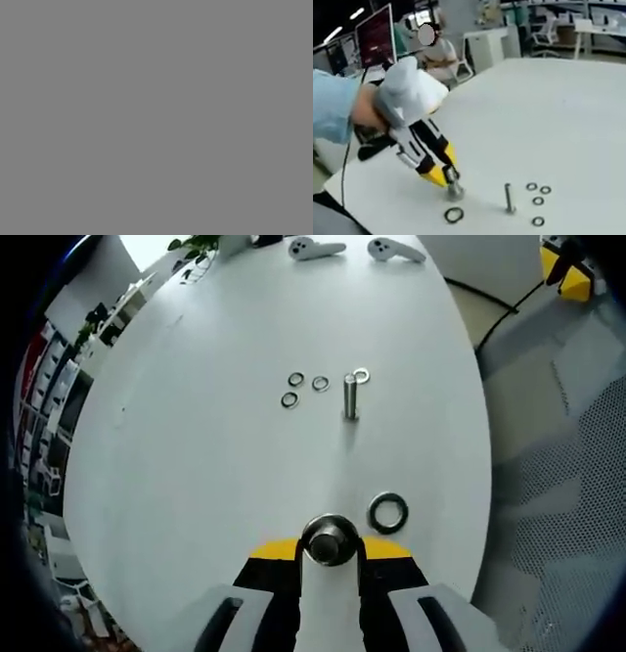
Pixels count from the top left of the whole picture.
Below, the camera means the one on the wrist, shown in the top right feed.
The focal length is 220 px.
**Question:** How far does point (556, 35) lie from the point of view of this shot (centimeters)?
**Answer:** About 410.6 cm

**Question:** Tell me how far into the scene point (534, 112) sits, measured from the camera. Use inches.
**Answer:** About 24.2 in

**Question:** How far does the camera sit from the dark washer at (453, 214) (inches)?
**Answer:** About 13.5 in

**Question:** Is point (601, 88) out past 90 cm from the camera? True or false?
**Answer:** False

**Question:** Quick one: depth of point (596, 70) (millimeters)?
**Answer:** About 884 mm

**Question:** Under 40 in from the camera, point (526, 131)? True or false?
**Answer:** True

